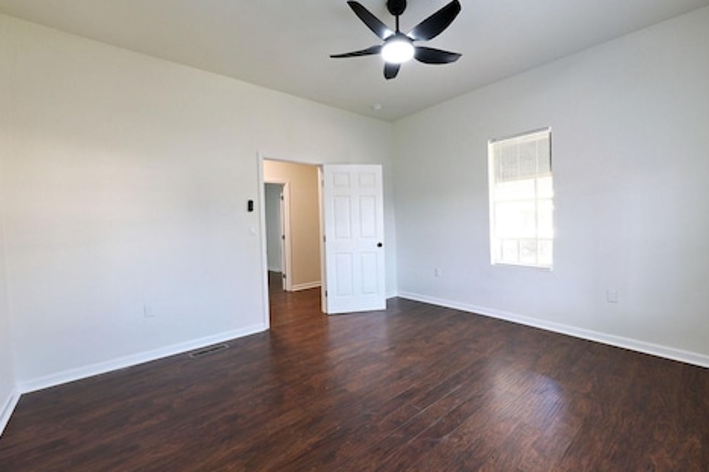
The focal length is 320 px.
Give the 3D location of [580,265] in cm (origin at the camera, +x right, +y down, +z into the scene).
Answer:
(239, 30, 314)

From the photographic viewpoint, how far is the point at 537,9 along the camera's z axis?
2.37m

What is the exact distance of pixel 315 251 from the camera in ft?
21.5

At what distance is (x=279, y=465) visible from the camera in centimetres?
180

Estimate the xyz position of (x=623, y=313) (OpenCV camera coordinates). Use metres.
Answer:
(2.60, 0.74, 2.86)

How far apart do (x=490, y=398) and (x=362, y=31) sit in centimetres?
310

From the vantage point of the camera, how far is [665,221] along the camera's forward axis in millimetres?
2562

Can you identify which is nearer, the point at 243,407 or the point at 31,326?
the point at 243,407

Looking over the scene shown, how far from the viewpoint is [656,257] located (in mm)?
2632

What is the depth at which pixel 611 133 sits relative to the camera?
2.83 metres

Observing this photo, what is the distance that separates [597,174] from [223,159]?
396 cm

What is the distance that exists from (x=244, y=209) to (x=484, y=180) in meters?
3.01

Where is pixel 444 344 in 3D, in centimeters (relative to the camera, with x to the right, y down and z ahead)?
(96, 111, 325)

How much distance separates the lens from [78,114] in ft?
9.63

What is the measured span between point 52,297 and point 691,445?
4576 mm

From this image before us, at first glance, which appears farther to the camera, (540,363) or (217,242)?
(217,242)

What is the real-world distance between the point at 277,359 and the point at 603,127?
12.7 feet

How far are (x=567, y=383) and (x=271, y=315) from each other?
360cm

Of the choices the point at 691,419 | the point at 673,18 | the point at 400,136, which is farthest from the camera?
the point at 400,136

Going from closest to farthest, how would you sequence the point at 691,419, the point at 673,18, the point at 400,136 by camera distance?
the point at 691,419 < the point at 673,18 < the point at 400,136

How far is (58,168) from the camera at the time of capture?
2870mm

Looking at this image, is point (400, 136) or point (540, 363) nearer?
point (540, 363)

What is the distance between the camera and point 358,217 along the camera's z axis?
466 centimetres
